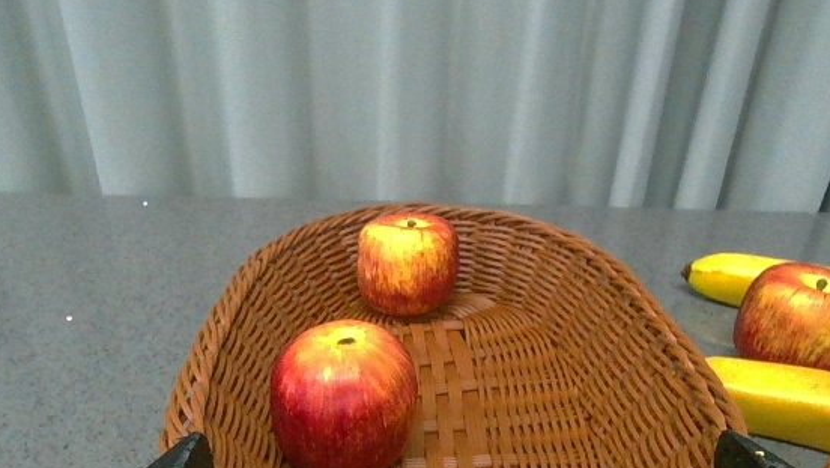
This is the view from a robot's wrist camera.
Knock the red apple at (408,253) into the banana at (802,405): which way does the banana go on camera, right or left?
right
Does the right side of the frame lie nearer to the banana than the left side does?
yes
